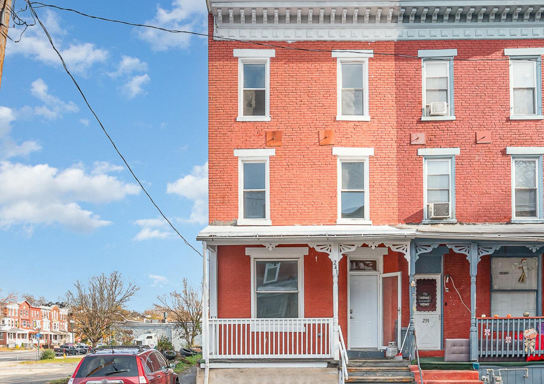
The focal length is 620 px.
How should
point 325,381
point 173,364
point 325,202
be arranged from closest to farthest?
point 325,381
point 325,202
point 173,364

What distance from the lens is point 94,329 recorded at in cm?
3451

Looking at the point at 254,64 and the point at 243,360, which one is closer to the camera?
the point at 243,360

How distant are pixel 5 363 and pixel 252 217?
4148cm

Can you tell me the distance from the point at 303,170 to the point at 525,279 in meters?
6.74

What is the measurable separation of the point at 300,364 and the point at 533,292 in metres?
6.87

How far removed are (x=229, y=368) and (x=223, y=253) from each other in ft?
11.0

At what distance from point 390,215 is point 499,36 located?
5.87m

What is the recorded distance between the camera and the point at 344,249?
15172 mm

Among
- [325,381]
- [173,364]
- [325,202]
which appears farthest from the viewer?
[173,364]

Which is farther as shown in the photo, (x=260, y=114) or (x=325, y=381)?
(x=260, y=114)

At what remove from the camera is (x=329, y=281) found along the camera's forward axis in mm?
16783

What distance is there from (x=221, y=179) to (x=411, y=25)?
6868 mm

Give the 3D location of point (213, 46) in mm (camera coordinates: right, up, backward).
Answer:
(-1631, 4051, -17442)

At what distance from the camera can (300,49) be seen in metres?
17.4

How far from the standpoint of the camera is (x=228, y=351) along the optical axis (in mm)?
15195

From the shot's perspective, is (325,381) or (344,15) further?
(344,15)

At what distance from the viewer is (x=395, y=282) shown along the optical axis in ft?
55.7

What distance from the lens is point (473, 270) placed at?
1525cm

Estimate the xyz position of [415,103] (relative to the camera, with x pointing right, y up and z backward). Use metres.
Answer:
(4.01, 2.49, -17.35)

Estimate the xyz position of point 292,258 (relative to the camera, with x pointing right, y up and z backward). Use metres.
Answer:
(0.57, -1.81, -17.00)

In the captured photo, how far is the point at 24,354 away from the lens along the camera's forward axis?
2990 inches

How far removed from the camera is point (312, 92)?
17.4 m
